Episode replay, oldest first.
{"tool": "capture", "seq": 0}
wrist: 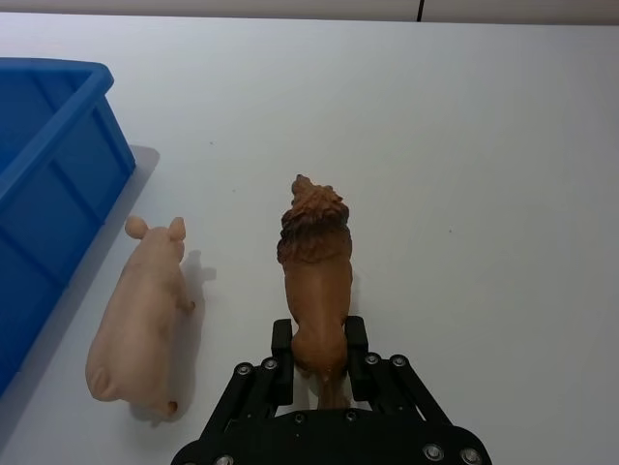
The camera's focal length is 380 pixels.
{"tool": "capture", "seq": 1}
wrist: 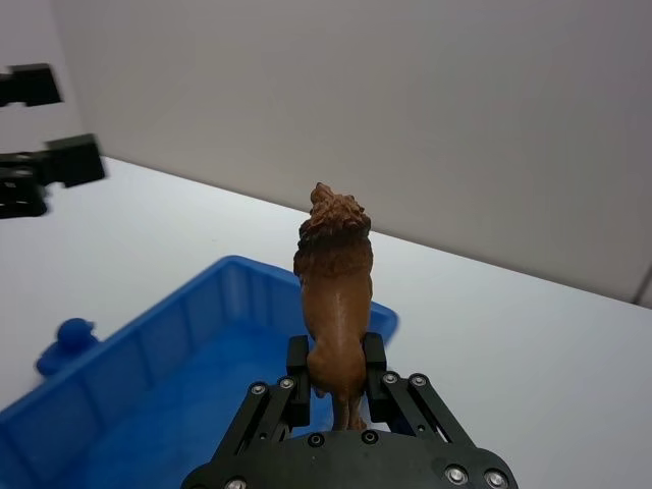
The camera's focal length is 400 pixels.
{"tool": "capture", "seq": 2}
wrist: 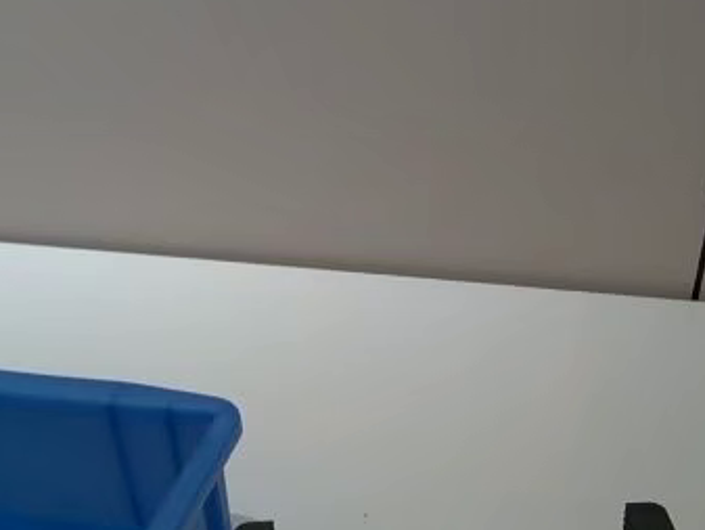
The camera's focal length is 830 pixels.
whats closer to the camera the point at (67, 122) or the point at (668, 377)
the point at (668, 377)
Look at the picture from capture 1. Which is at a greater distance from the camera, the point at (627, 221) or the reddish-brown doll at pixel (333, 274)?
the point at (627, 221)
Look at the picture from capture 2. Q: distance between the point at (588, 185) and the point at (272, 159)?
roughly 20.0 cm
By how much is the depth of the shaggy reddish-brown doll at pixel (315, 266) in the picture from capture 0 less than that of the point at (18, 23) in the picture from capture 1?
47.6 cm
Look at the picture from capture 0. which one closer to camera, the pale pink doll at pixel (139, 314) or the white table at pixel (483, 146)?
the pale pink doll
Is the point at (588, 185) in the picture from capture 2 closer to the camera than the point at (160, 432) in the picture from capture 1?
no
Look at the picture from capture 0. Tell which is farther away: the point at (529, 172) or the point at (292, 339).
the point at (529, 172)
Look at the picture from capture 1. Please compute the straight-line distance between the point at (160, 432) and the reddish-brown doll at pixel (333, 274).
roughly 23.1 cm
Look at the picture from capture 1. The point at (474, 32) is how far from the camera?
roughly 41.9 cm
